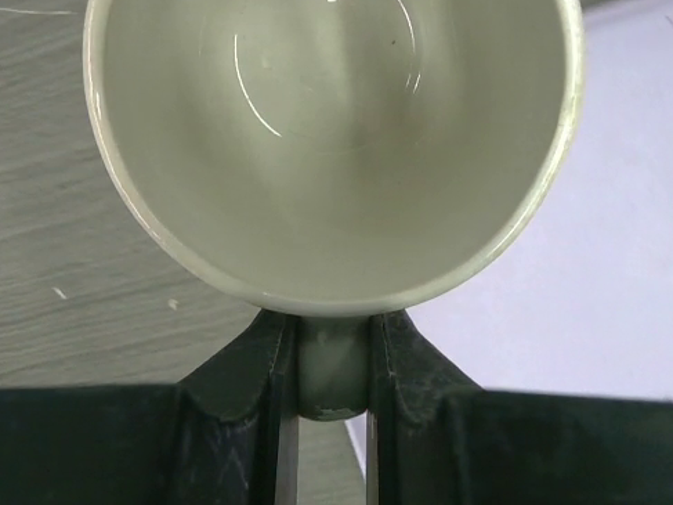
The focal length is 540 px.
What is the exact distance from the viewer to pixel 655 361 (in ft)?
0.794

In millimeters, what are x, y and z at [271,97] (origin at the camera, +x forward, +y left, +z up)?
(130, 16, 38)

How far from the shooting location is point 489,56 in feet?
0.349

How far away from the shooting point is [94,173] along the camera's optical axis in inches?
9.66

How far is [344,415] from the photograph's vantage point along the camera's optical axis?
0.119 m

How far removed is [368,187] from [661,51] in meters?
0.164

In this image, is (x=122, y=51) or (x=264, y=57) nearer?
(x=122, y=51)

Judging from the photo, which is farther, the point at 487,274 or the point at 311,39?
the point at 487,274

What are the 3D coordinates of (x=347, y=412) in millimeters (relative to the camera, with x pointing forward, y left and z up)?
(119, -2, -35)

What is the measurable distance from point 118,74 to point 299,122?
5.3 cm

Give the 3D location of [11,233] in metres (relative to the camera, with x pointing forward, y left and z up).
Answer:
(0.255, 0.154, 0.009)

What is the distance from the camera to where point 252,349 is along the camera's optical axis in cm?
9.8

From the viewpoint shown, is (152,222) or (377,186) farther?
(377,186)

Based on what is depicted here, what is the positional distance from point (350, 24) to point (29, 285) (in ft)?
0.703

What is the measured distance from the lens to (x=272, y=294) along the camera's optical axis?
0.096m

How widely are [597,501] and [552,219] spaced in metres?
0.217

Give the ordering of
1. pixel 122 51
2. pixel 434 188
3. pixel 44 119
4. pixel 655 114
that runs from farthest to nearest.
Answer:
pixel 44 119, pixel 655 114, pixel 434 188, pixel 122 51

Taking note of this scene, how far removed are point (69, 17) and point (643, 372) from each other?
29.9 cm

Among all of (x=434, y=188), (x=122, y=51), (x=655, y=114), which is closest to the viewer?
(x=122, y=51)

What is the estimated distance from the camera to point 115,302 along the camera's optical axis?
10.20 inches

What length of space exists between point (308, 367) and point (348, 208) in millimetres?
36

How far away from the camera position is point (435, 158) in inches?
4.67

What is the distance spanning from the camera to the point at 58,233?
0.254m
